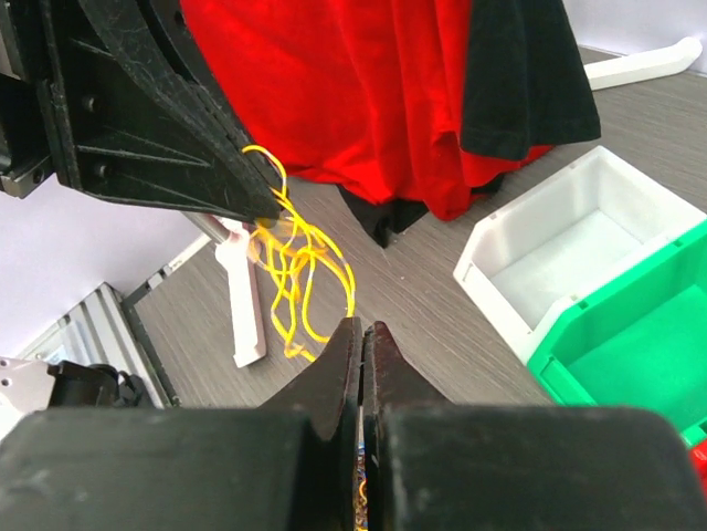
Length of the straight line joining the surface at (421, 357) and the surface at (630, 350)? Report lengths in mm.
I'd say 188mm.
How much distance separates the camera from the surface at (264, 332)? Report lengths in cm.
Estimated at 57.7cm.
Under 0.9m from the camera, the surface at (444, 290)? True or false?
true
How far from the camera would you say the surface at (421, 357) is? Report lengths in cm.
About 47.7cm from the camera.
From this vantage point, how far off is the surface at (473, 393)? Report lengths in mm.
436mm from the camera.
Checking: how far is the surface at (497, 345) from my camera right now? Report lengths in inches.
Approximately 17.8in.
